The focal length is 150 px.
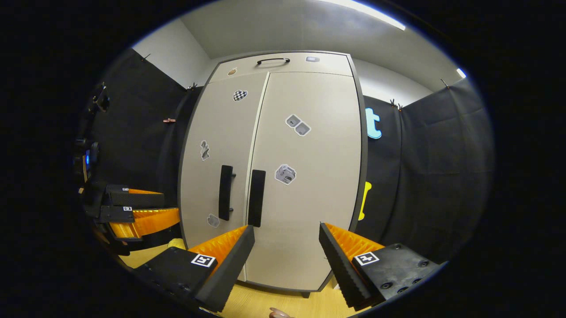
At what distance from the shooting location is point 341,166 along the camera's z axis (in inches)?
10.81

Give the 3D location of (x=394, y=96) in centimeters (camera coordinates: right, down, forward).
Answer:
(113.8, -76.8, 95.6)

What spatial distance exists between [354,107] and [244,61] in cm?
47.7

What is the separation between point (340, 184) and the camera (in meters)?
0.269

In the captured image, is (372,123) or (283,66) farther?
(372,123)

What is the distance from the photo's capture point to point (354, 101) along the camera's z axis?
0.299 m

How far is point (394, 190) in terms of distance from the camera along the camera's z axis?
2.738ft

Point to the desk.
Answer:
(256, 304)

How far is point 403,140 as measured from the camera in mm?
862

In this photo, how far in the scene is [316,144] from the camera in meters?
0.288

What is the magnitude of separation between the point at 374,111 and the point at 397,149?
1.347 feet

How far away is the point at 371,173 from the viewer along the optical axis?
0.881m

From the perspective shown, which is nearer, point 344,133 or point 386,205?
point 344,133

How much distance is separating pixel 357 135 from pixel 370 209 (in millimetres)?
869

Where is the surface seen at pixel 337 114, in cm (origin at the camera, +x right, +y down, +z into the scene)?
(12.6, -12.9, 29.5)

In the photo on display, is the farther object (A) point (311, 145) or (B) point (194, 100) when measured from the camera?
(B) point (194, 100)

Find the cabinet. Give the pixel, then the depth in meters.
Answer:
(305, 176), 0.281 meters

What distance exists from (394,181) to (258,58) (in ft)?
4.079

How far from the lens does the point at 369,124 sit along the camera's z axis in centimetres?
91.5
